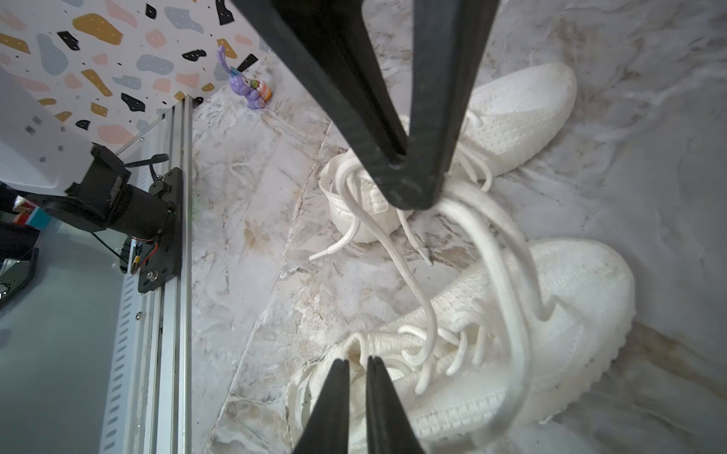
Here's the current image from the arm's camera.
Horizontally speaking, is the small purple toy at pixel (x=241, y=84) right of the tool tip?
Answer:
no
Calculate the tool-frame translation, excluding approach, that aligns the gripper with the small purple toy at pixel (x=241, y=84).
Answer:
0.187 metres to the left, 0.094 metres up
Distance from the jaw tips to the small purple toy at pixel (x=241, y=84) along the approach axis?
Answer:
0.384 metres
